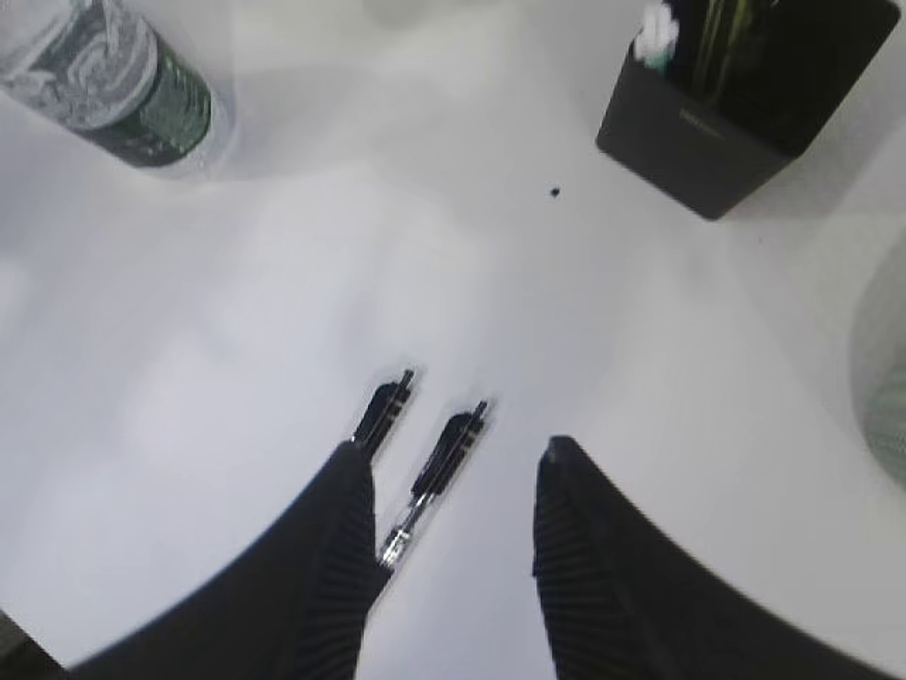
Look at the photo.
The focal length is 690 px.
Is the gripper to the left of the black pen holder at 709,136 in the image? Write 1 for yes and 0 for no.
1
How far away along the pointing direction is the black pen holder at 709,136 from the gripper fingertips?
17.4 cm.
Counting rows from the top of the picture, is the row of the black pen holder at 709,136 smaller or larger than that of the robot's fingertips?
Smaller.
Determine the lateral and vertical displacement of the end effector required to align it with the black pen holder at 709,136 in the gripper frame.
10.5 cm right, then 2.3 cm up.
